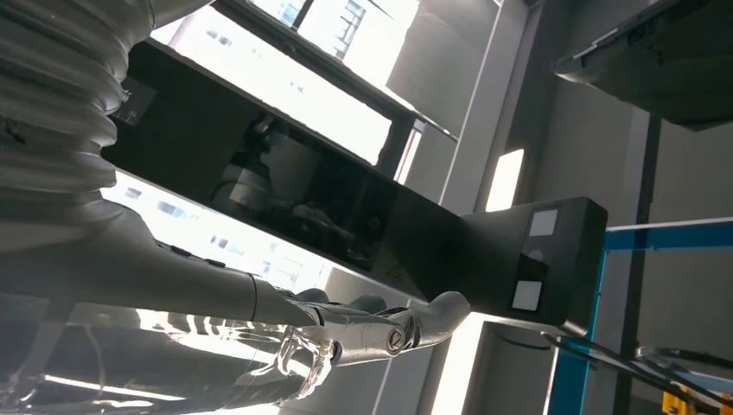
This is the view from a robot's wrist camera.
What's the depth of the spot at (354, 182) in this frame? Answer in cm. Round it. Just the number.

51

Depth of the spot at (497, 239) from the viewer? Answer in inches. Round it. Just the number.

20

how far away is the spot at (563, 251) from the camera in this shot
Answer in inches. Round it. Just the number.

16

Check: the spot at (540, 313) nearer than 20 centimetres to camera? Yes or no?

no

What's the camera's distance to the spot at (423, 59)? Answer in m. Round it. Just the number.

3.36

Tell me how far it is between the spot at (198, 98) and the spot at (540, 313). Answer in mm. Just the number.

453

